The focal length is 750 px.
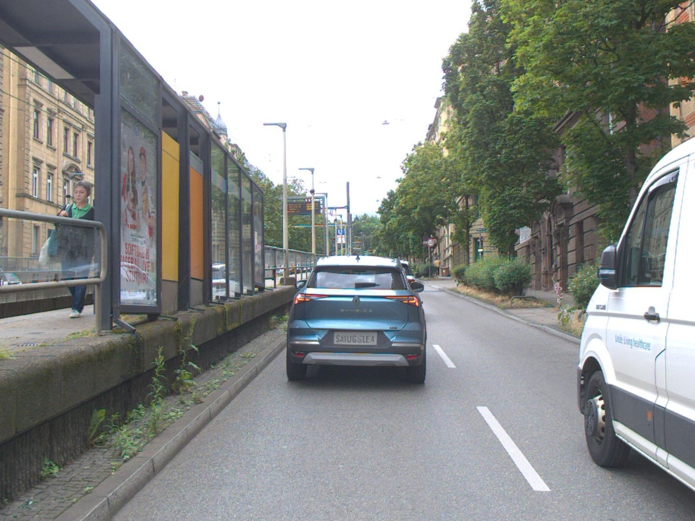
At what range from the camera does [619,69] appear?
12.4 meters

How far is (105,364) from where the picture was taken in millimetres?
5508

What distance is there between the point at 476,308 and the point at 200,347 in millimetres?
18421

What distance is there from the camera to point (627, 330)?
5427 mm

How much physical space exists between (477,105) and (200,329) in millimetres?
18586

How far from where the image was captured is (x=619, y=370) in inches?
218

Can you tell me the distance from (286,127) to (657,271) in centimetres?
1574

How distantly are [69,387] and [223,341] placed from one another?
5334 mm

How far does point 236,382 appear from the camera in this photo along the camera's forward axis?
8.67 m

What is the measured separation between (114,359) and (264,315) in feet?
27.5

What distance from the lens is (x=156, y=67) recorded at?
756 centimetres

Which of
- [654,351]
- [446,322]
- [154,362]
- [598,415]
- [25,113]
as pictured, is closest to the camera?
[654,351]

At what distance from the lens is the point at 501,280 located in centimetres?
2487

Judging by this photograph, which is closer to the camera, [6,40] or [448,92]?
[6,40]

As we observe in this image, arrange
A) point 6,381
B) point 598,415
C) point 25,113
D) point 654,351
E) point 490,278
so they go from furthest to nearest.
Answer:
point 25,113, point 490,278, point 598,415, point 654,351, point 6,381

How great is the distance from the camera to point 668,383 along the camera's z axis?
4.63 meters

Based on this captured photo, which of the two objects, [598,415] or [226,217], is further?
[226,217]

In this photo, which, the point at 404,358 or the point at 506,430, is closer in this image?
the point at 506,430

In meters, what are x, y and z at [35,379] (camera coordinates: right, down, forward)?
(-1.77, 0.64, 4.28)

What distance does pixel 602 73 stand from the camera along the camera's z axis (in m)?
13.6

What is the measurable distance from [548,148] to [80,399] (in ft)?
79.5

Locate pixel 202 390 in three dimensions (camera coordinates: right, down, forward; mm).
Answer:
(-1515, 1297, 7904)

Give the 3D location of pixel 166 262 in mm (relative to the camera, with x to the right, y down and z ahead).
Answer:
(-1971, 19, 8220)
